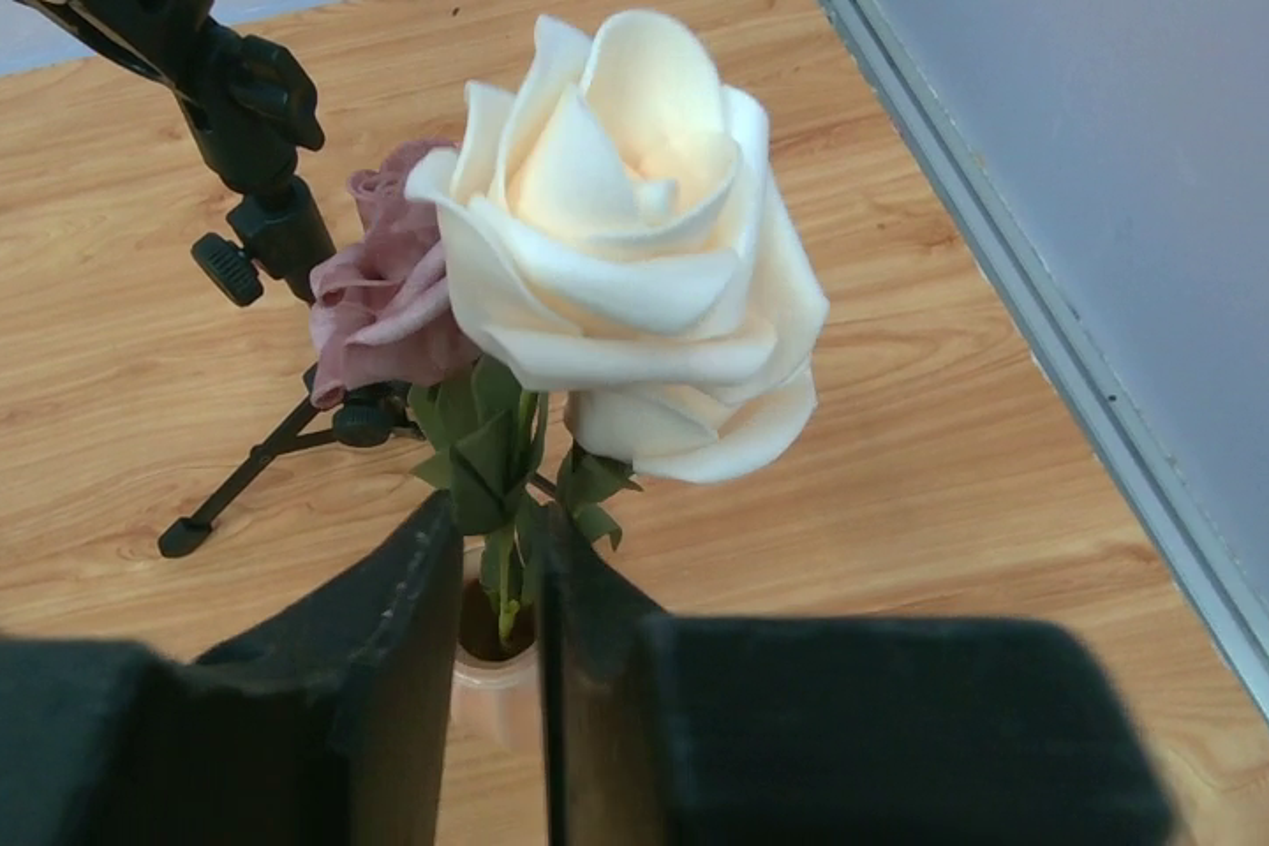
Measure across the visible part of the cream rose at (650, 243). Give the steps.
Physical size: about 4.5 cm
Endpoints: (515, 372), (768, 132)
Size in pixels = sqrt((768 - 515)^2 + (372 - 132)^2) = 349 px
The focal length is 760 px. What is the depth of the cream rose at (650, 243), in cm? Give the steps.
Depth = focal length * physical size / size in pixels = 760 * 4.5 / 349 = 9.8 cm
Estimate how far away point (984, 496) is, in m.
0.32
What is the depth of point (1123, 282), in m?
0.37
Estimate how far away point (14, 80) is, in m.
0.48
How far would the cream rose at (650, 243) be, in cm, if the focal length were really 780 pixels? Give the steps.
Depth = focal length * physical size / size in pixels = 780 * 4.5 / 349 = 10.1 cm
